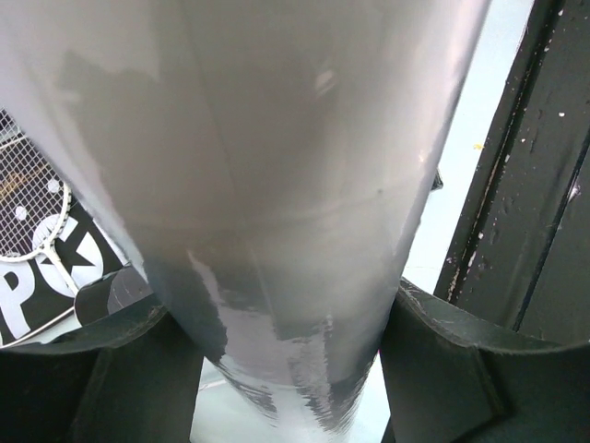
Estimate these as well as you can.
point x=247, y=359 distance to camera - 94 millimetres.
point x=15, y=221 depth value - 448 millimetres.
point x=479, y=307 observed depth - 349 millimetres.
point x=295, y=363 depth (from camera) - 95 millimetres.
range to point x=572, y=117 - 323 millimetres.
